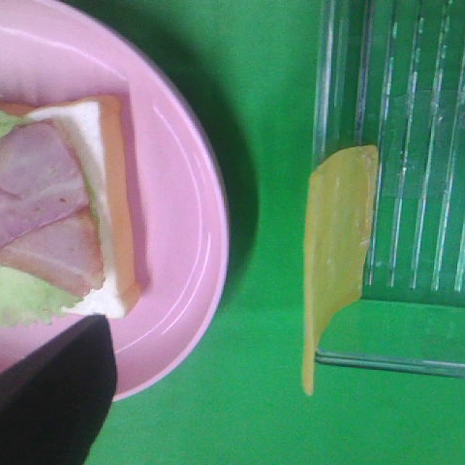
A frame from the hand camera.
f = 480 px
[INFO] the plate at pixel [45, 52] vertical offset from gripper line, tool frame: up: 6.1cm
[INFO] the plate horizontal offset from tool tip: left: 11.3cm
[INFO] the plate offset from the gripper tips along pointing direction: 14.5cm
